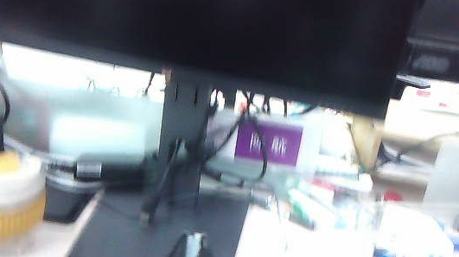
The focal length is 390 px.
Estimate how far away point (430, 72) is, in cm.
81.0
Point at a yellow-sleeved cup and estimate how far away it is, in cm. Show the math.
Pixel: (7, 203)
Edge pixels: (8, 151), (8, 239)
Size in pixels = 239 - 151 = 88 px
Actual size ≈ 11.3 cm
Distance = focal length * actual size / size in pixels = 390 * 11.3 / 88 = 50.1 cm
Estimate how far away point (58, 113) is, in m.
0.73
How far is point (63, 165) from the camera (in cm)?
69.3
